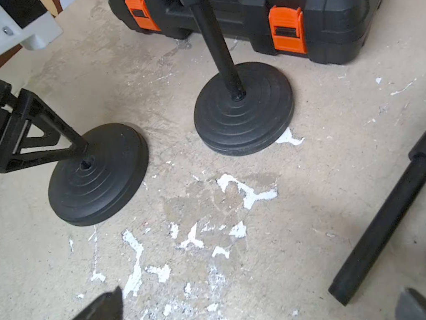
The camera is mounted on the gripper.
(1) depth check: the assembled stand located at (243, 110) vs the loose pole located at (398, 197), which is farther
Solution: The assembled stand
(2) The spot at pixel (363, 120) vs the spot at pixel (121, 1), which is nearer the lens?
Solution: The spot at pixel (363, 120)
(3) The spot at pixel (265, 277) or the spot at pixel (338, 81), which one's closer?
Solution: The spot at pixel (265, 277)
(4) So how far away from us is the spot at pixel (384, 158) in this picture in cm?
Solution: 22.6 cm
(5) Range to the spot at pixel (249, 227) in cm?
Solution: 24.6 cm
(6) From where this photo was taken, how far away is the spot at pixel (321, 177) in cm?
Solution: 24.1 cm
